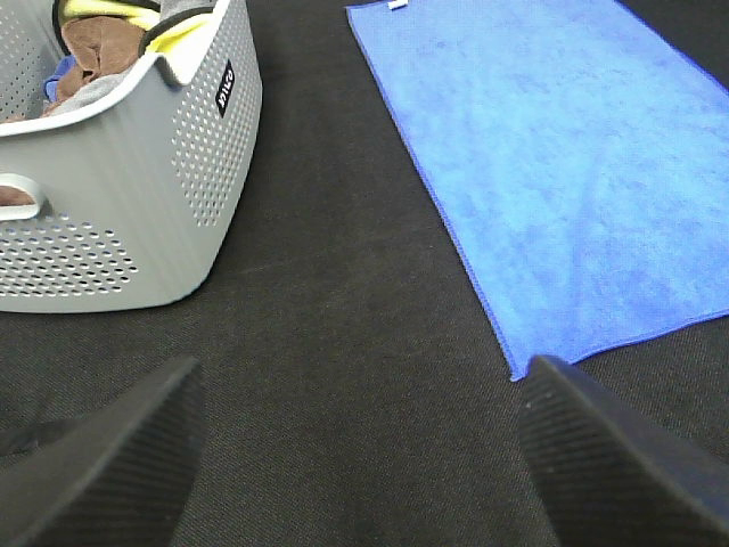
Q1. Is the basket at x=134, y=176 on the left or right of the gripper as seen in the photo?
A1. left

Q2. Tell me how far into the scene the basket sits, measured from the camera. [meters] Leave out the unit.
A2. 0.353

